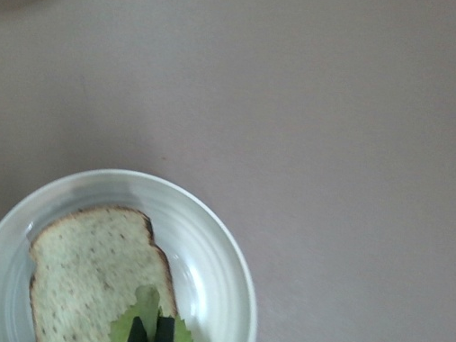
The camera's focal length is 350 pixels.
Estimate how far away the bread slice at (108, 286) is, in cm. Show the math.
Real span ≈ 10.1 cm
Edges: (31, 304), (170, 272)
Apparent span = √((170 − 31)² + (304 − 272)²) = 143 px
Depth = focal length × real span / apparent span = 350 × 10.1 / 143 = 24.7 cm
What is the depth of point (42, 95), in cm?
27.7
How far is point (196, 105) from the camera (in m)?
0.28
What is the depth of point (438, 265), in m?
0.26
